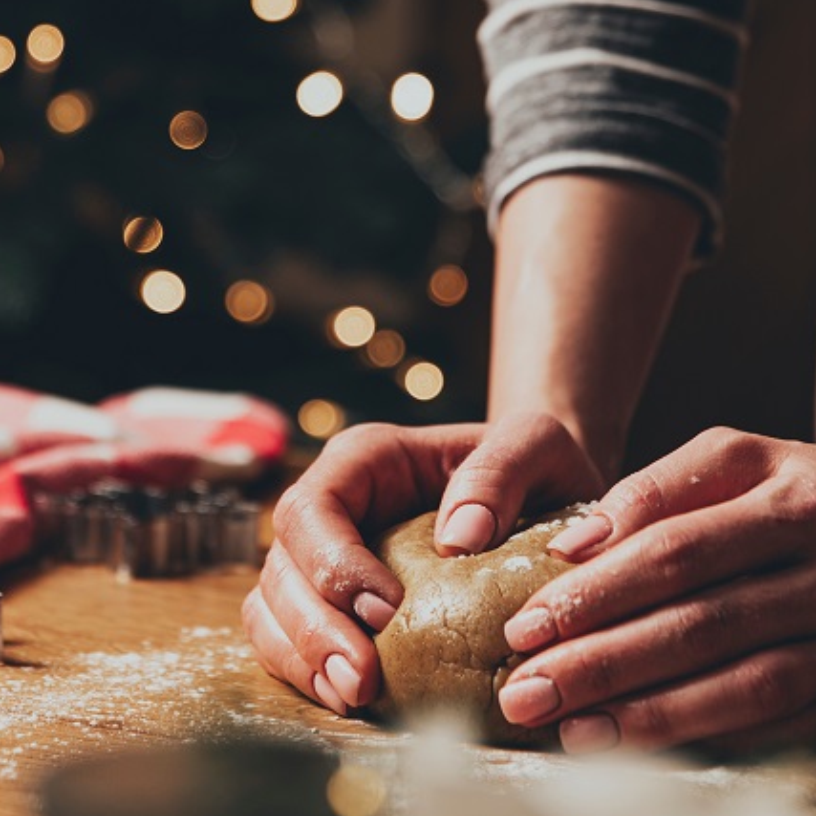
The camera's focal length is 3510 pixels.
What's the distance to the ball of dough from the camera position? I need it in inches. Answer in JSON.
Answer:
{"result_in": 41.8}
